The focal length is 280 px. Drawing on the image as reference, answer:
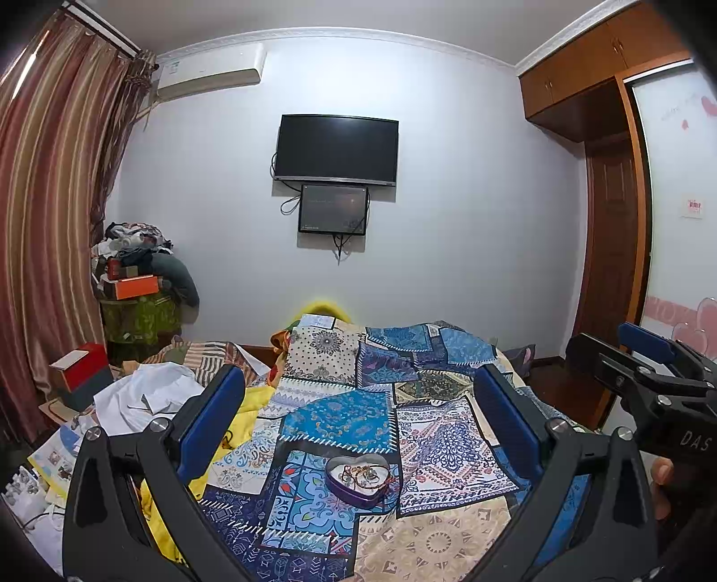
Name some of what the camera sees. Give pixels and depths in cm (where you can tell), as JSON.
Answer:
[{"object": "bed", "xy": [448, 537]}, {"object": "smaller dark screen", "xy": [333, 209], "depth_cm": 154.6}, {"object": "white air conditioner", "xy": [208, 72]}, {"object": "red box", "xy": [80, 365]}, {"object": "brown wooden wardrobe", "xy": [604, 178]}, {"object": "purple heart-shaped tin", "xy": [360, 479], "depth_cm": 34.1}]

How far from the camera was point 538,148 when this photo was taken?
5.341 ft

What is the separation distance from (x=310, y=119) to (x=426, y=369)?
1.516 meters

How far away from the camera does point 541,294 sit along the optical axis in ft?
6.052

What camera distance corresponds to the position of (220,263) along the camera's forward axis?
63.71 inches

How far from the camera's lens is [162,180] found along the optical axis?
1.469 meters

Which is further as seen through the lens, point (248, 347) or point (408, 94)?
point (408, 94)

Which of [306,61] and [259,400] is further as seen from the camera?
[306,61]

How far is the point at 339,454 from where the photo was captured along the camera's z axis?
16.47 inches

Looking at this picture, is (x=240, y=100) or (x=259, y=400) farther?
(x=240, y=100)

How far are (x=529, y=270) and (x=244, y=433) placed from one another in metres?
2.059

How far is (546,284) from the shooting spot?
72.22 inches

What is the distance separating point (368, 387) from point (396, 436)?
0.239 meters

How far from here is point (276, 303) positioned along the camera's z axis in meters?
1.702

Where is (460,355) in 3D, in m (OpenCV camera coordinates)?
(0.369, 0.242, 0.937)

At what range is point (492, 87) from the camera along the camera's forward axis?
4.967 ft

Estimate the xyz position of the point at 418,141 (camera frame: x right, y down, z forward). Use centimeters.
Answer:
(37.9, -95.0, 157.4)

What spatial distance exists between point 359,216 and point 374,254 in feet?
0.852
